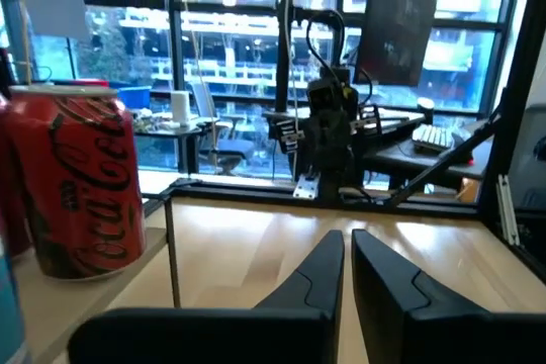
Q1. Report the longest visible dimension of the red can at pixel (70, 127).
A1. Around 11.8 centimetres.

